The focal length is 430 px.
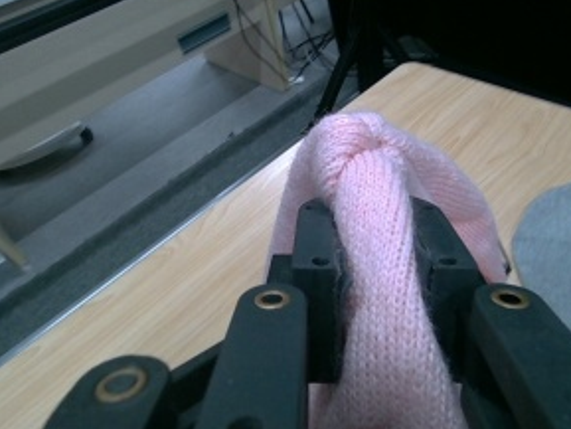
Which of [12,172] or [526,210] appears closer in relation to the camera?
[526,210]

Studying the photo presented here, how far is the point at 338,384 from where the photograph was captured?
80 millimetres

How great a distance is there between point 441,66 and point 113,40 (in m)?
1.192

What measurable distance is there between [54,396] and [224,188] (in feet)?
3.566

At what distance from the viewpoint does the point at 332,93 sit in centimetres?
152.1

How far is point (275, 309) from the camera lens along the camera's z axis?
71 mm

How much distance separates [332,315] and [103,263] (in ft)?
4.627

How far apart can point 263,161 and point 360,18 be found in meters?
0.596

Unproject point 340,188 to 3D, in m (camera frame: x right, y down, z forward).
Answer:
(0.014, -0.006, 0.104)

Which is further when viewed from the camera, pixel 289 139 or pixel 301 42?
pixel 301 42

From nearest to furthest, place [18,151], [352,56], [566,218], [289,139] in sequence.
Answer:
[566,218]
[18,151]
[352,56]
[289,139]

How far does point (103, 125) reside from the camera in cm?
191.7

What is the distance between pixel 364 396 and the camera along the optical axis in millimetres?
76

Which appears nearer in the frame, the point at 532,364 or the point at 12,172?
the point at 532,364

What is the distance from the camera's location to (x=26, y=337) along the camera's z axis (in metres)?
1.244

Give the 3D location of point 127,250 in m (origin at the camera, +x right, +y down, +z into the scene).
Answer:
(-0.488, 0.110, 1.384)

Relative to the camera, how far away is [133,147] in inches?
69.25

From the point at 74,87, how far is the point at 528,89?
1.477m

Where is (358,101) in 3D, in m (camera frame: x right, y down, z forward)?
(0.116, -0.177, 0.663)

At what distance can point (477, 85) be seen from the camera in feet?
2.071

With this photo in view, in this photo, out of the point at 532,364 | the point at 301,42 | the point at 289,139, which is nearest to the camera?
the point at 532,364

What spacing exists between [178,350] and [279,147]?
1.219m

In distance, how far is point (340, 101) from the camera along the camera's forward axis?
1749 mm
